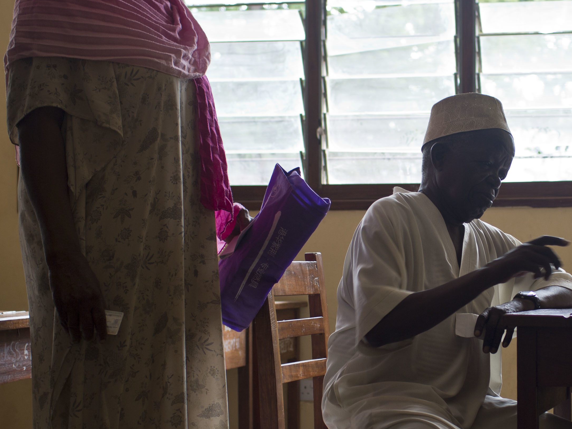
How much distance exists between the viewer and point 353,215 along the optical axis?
4570 millimetres

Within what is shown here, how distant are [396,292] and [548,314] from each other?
0.38 m

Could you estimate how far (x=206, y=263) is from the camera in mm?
2393

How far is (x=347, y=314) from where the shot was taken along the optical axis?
2.54 meters

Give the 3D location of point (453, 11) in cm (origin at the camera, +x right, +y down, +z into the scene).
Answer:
(71, -87, 450)

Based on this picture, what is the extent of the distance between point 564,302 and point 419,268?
1.18 ft

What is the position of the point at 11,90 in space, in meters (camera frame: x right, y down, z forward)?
(-0.53, -0.24, 2.24)

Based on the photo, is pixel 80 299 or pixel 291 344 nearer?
pixel 80 299

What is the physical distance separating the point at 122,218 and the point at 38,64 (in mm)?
339

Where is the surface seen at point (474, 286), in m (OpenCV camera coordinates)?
(0.41, 0.16, 2.29)

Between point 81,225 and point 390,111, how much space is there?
253 centimetres

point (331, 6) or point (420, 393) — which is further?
point (331, 6)

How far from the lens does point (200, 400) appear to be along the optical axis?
238 cm

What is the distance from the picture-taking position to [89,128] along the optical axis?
223 centimetres

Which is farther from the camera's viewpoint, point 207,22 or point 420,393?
point 207,22

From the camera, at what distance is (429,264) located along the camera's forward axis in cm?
253

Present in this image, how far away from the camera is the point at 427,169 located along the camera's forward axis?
2650 millimetres

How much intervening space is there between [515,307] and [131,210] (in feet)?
2.79

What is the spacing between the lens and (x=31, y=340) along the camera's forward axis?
7.52 ft

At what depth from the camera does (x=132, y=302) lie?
87.9 inches

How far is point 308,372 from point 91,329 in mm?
875
